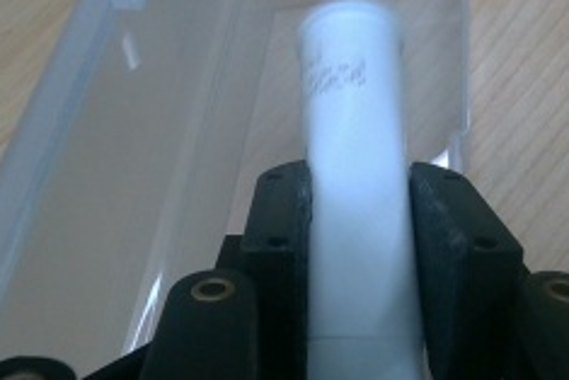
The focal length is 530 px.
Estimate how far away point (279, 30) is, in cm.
18.7
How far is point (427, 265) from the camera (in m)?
0.09
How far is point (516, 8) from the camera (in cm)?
16.3
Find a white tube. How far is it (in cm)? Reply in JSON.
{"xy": [354, 202], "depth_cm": 9.5}
